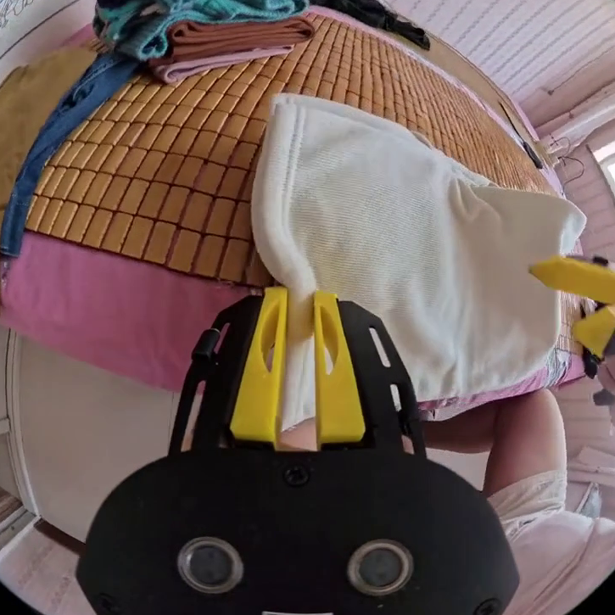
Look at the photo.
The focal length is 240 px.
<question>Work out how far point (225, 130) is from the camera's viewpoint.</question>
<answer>About 239 mm.</answer>
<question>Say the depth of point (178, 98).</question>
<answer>About 225 mm.</answer>
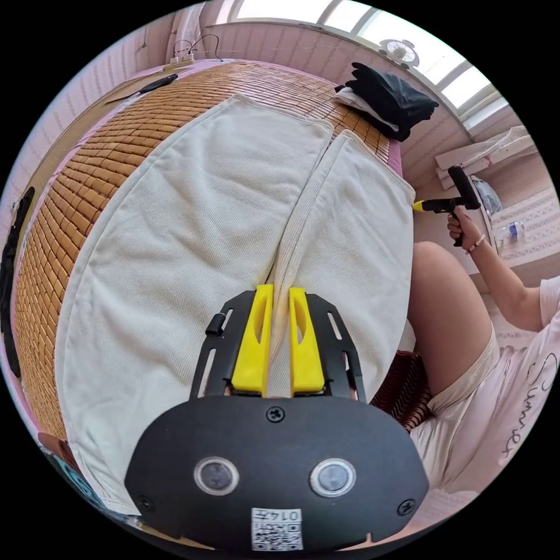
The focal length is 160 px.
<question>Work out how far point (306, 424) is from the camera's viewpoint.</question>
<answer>About 42 mm.</answer>
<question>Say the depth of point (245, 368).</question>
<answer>About 67 mm.</answer>
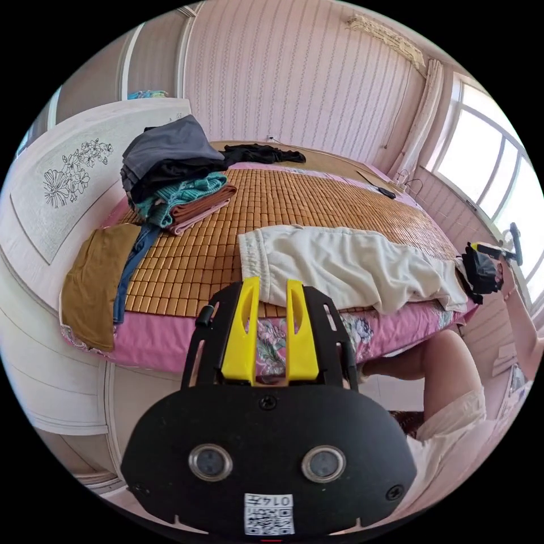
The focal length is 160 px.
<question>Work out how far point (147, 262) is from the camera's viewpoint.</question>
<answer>About 396 mm.</answer>
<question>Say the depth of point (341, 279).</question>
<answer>About 407 mm.</answer>
